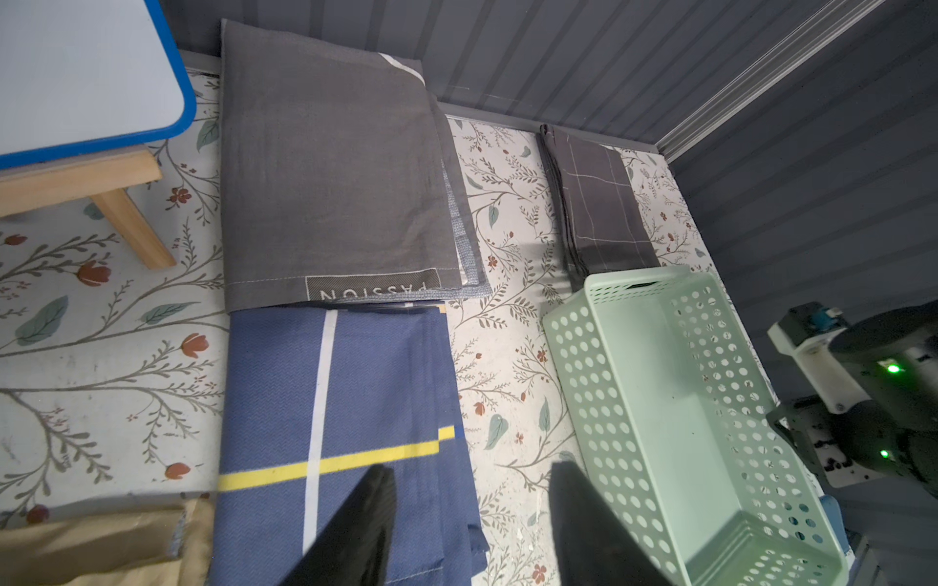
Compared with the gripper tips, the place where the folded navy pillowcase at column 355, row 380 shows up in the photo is higher.
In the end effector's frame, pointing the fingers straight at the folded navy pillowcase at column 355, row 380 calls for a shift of 8.6 cm left and 8.3 cm down.
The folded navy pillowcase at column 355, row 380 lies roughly 18.1 cm from the fingertips.
